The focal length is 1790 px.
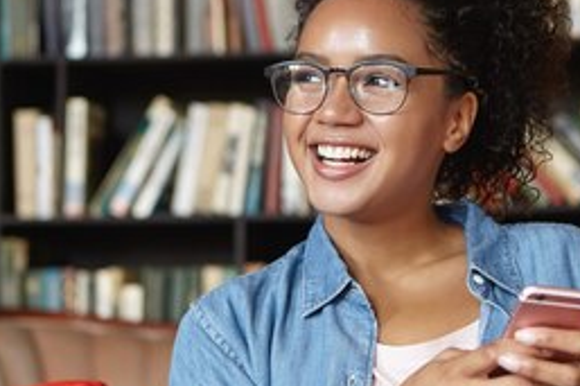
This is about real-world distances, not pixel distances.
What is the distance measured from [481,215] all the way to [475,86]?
5.7 inches

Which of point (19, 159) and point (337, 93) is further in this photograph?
point (19, 159)

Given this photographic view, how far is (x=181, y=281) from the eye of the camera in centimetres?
414

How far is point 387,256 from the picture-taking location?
1.88 metres

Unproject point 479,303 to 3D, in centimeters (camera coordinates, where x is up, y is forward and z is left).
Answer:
(-11, 183, -19)

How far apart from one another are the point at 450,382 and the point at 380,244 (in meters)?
0.35

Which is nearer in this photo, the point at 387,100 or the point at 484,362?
the point at 484,362

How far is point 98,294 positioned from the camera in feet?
13.7

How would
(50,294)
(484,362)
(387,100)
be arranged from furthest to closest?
(50,294), (387,100), (484,362)

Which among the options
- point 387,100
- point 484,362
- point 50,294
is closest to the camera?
point 484,362

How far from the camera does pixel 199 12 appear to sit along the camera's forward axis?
413cm

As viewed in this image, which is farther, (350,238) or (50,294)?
(50,294)

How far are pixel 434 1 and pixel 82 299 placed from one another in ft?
7.86

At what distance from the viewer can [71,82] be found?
425 centimetres

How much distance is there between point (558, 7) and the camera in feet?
6.89

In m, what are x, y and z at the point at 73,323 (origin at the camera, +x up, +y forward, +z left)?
(-0.23, 3.18, 0.38)

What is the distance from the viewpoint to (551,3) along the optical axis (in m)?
2.09

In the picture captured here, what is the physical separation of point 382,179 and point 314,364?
7.8 inches

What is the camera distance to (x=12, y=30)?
4.17m

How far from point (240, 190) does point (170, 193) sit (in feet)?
0.65

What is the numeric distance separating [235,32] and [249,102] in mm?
293

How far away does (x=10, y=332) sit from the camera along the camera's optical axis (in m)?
3.20

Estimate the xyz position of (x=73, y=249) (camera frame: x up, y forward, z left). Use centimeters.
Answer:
(-14, 438, 53)
